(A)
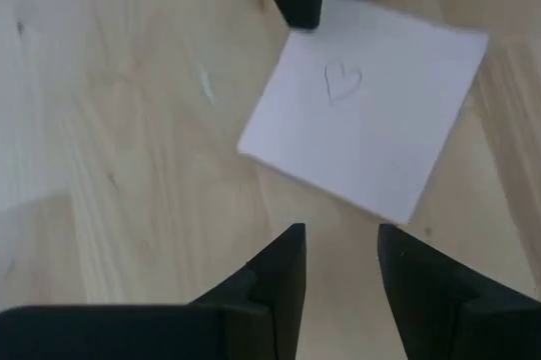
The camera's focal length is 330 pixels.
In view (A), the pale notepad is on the right.
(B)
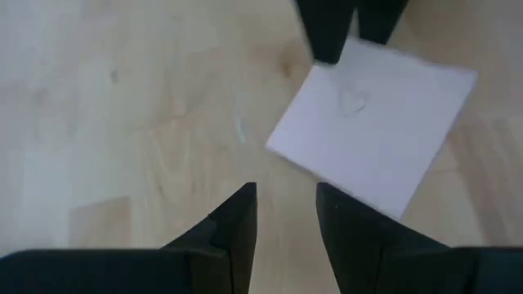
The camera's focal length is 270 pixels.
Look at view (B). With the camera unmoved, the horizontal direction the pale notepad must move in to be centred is left.
